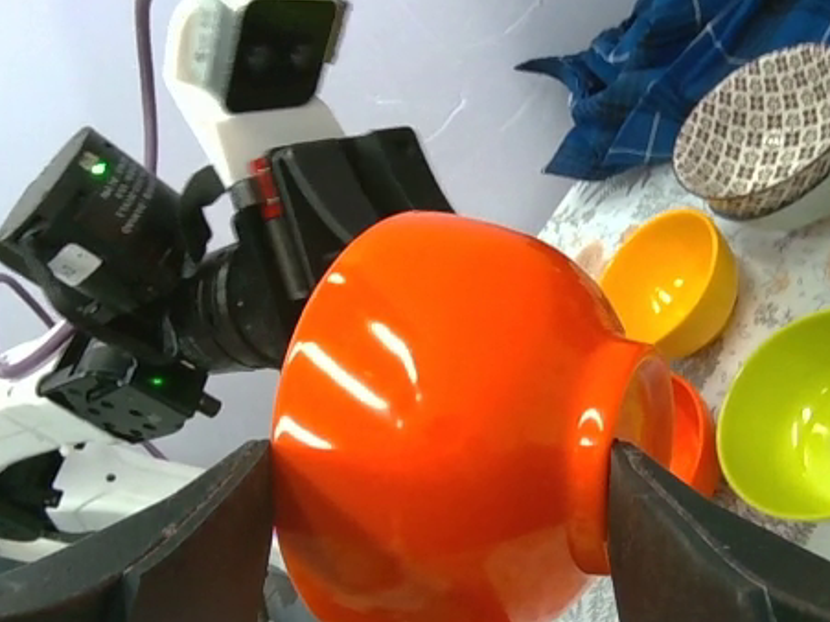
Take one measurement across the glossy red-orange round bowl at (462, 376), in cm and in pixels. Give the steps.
Physical size: about 7.1 cm
Edges: (288, 352), (607, 532)
Size in pixels = sqrt((607 - 288)^2 + (532 - 352)^2) = 366 px
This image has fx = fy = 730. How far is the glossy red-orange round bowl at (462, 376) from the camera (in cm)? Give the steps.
Depth = focal length * physical size / size in pixels = 730 * 7.1 / 366 = 14.2 cm
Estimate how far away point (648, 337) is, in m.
0.51
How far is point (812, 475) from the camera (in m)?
0.38
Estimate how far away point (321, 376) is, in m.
0.14
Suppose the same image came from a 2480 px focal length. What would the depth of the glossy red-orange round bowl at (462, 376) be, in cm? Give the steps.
Depth = focal length * physical size / size in pixels = 2480 * 7.1 / 366 = 48.1 cm
